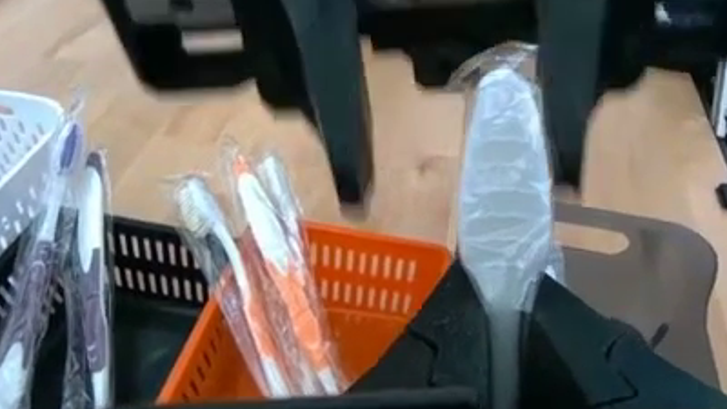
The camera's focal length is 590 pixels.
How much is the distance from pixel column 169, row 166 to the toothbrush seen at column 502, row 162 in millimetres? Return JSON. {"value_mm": 384}
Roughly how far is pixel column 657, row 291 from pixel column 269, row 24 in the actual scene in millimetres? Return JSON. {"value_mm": 279}
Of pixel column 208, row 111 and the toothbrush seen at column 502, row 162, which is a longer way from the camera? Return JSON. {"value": "pixel column 208, row 111"}
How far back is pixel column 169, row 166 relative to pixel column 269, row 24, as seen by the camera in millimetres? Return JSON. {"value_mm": 302}
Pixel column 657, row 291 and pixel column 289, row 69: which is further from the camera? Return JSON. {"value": "pixel column 657, row 291"}
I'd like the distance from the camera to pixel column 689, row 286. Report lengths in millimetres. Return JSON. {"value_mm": 301}
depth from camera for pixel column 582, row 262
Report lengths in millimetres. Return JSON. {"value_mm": 331}
